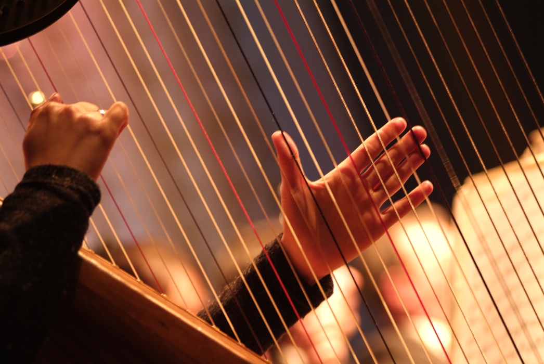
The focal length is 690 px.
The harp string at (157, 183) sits 613 millimeters from the camera.
